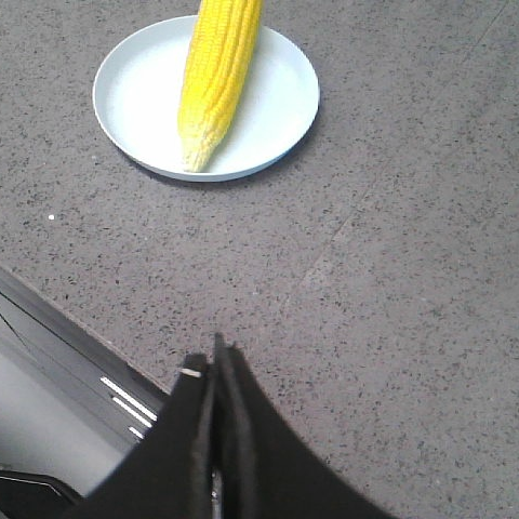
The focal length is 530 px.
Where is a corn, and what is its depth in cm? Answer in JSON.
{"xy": [225, 32], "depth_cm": 41.8}
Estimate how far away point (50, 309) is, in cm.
37.1
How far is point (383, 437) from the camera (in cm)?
31.3
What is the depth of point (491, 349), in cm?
34.1
